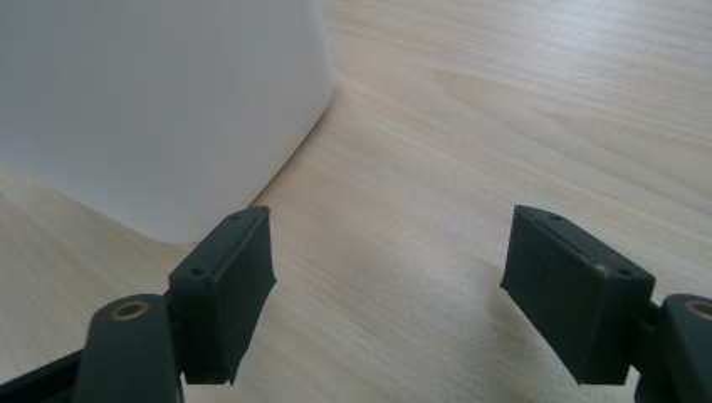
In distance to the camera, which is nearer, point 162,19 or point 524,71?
point 162,19

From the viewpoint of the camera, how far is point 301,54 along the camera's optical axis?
0.129 metres

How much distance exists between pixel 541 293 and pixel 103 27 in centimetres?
11.3

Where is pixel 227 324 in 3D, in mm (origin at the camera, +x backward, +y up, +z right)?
(-69, -23, -24)

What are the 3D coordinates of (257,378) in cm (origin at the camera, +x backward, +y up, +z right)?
(-11.6, -5.7, -3.1)

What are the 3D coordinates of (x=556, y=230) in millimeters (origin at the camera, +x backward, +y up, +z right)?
(-80, -7, 44)

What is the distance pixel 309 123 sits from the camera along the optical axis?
6.08 inches

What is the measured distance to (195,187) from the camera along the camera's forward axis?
4.57 inches

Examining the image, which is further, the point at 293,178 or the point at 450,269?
the point at 293,178

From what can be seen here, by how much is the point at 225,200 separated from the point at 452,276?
0.271 feet

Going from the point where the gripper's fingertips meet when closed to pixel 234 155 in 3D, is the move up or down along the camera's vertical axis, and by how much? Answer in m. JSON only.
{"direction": "up", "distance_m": 0.022}

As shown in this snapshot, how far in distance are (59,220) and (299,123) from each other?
11.5 cm

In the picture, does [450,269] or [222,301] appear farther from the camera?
[450,269]

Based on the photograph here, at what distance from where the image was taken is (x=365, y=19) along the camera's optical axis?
7.50 inches

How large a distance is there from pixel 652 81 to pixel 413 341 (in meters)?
0.141

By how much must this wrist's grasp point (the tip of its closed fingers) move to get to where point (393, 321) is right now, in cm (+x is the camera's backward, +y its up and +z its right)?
(-0.6, -3.2, 0.4)

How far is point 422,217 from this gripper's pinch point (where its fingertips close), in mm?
27

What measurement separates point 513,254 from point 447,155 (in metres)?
0.061

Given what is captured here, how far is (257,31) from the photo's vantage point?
0.109 metres

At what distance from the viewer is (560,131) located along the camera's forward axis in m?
0.142

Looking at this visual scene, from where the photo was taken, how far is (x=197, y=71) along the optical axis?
98 mm

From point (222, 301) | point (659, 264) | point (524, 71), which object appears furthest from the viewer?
point (524, 71)

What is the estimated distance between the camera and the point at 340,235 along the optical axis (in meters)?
0.135

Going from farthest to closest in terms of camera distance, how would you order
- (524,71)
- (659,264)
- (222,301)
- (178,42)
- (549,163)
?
(524,71) > (549,163) > (659,264) > (178,42) > (222,301)

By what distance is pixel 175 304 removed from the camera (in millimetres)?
65

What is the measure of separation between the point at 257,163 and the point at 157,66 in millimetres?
51

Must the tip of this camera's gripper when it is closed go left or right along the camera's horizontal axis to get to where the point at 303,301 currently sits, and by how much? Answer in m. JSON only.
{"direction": "left", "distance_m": 0.027}
